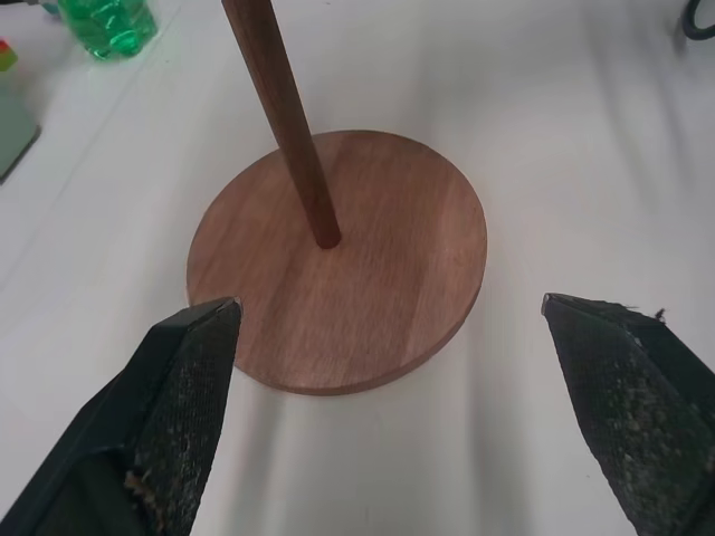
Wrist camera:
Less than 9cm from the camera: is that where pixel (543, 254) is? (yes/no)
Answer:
No.
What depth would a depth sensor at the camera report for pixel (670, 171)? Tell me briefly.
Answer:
Approximately 20.8cm.
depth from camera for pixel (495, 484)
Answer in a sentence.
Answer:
Its depth is about 15.5cm.
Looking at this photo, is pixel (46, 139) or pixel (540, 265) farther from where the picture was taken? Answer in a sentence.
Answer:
It's pixel (46, 139).
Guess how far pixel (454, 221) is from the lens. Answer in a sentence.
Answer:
Pixel (454, 221) sits about 20.2cm away.
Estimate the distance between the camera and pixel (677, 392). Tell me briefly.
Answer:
6.2cm, roughly.
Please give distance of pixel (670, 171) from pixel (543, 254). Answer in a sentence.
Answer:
That's roughly 7.7cm.
